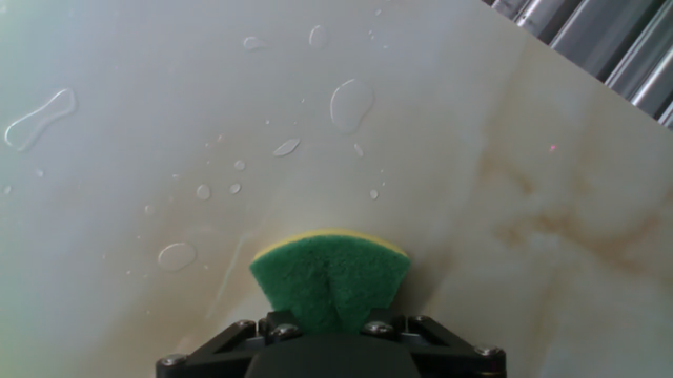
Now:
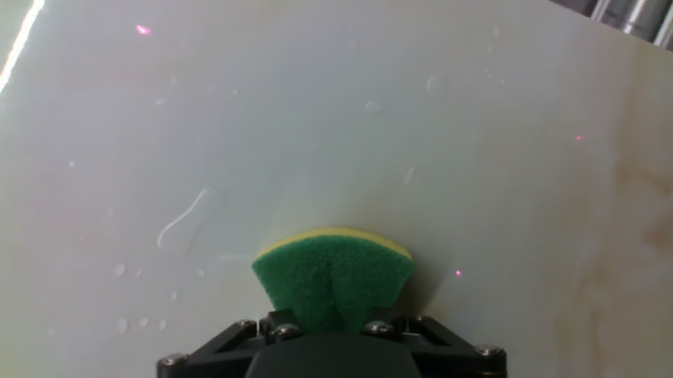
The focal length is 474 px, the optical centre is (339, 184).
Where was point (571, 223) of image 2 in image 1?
[427, 202]
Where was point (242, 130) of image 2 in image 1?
[111, 38]
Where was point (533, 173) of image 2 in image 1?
[398, 145]
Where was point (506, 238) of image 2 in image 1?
[359, 204]
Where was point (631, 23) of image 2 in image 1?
[525, 17]
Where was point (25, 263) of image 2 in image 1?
out of view
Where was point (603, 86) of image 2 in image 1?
[483, 73]
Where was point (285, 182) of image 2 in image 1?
[145, 99]
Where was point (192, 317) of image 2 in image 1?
[22, 217]
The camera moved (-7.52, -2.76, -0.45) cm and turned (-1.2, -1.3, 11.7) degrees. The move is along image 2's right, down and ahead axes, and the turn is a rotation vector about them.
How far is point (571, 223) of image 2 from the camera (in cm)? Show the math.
Same point in image 1: (427, 202)
Lens distortion: small
With the camera's turn undone = (427, 202) rotated by (1.2, 1.3, -11.7) degrees = (439, 173)
Disparity in x = 439 - 571 = -132 px
Pixels from centre = 439 - 339 = 100 px
Depth = (focal length * move right - pixels from centre * move ahead) / disparity = (474 * (-7.52) - 100 * (-0.45)) / (-132) = (-3564.48 - (-45)) / (-132) = -3519.48 / (-132) = 26.7 cm
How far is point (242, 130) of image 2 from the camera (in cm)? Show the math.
Same point in image 1: (111, 38)
Lens distortion: small
With the camera's turn undone = (111, 38) rotated by (1.2, 1.3, -11.7) degrees = (97, 77)
Disparity in x = 97 - 242 = -145 px
Pixels from centre = 97 - 339 = -242 px
Depth = (focal length * move right - pixels from centre * move ahead) / disparity = (474 * (-7.52) - (-242) * (-0.45)) / (-145) = (-3564.48 - 108.9) / (-145) = -3673.38 / (-145) = 25.3 cm
